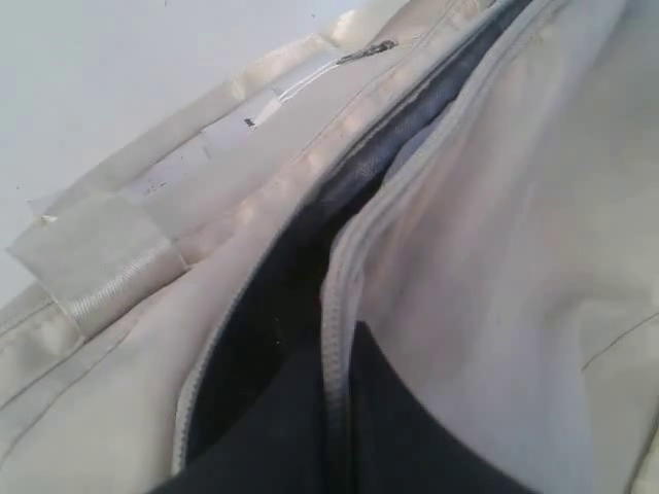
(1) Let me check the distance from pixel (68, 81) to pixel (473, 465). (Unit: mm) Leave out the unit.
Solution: 358
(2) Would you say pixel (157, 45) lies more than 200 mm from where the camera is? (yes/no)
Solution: Yes.
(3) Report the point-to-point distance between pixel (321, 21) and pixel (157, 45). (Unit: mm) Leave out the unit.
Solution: 138
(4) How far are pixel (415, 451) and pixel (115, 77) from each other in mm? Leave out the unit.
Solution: 350
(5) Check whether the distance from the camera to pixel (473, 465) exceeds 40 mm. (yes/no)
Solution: Yes.
